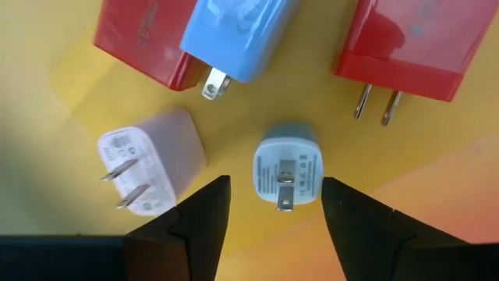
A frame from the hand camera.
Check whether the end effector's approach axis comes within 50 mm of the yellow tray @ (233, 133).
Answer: Yes.
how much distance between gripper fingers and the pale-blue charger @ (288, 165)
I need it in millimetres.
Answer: 11 mm.
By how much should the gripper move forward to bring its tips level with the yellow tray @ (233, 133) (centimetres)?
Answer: 4.2 cm.
